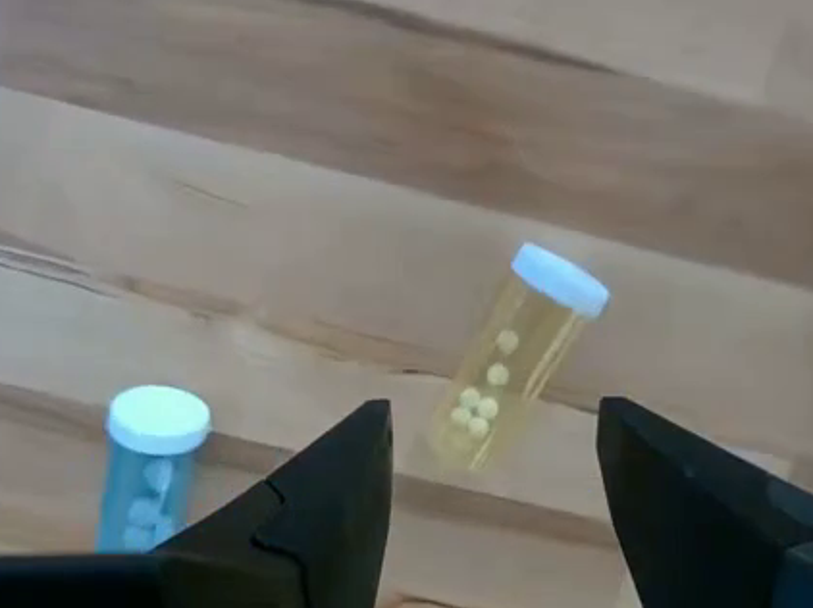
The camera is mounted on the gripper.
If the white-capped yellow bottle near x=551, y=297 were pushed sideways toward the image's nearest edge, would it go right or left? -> right
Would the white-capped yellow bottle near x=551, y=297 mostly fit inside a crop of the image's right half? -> yes
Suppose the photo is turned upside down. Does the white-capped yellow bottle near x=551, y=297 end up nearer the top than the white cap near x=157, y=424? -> no
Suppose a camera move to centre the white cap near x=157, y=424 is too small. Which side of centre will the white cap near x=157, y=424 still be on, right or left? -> left
